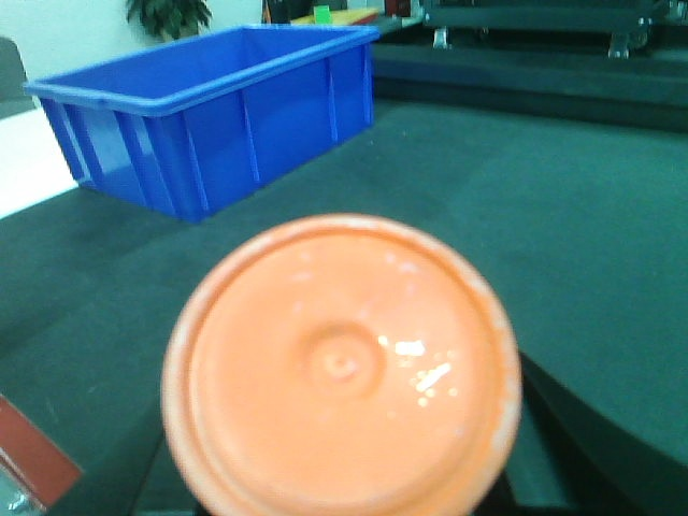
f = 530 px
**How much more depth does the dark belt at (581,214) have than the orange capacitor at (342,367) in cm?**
58.1

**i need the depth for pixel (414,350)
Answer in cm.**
8.8

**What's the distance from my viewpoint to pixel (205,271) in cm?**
62.0

